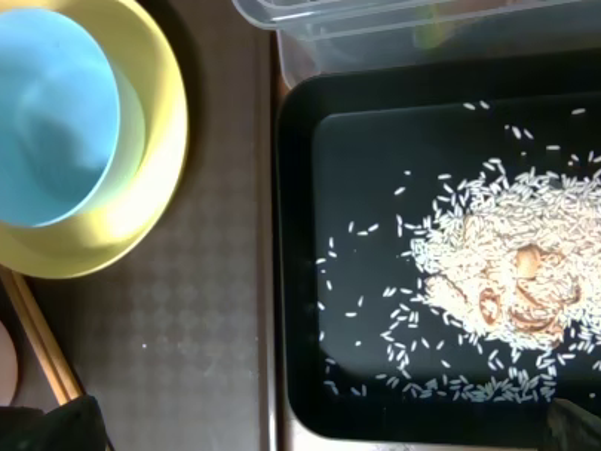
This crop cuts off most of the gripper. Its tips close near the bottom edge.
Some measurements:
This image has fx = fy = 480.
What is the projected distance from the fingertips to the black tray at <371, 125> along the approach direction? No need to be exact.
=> around 8 inches
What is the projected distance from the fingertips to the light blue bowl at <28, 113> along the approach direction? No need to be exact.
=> around 10 inches
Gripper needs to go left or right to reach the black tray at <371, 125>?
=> right
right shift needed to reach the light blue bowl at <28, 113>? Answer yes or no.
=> no
